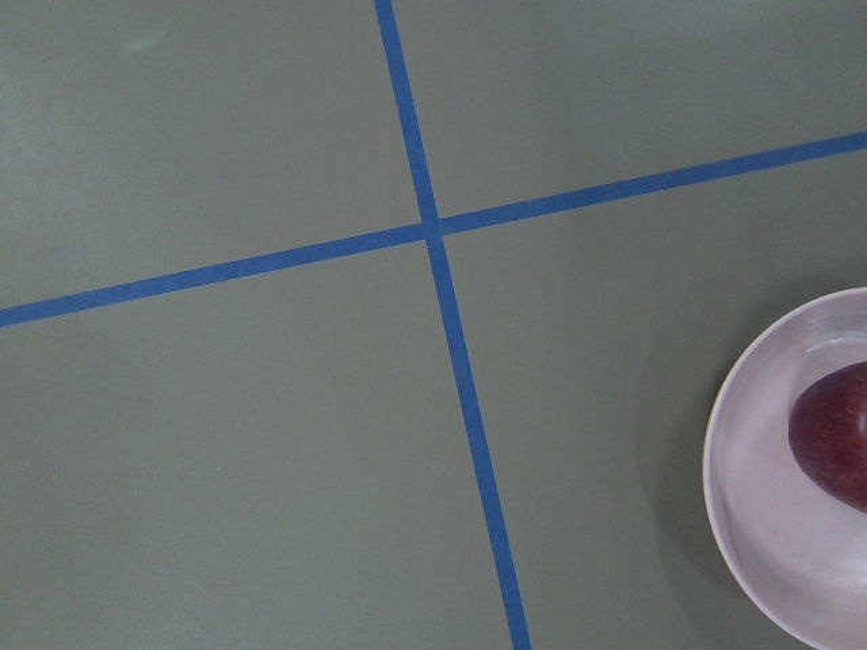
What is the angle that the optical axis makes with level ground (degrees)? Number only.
86
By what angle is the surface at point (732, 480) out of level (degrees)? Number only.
4
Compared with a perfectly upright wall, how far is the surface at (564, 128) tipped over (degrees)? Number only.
90
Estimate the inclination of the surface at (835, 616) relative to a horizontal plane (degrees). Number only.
30
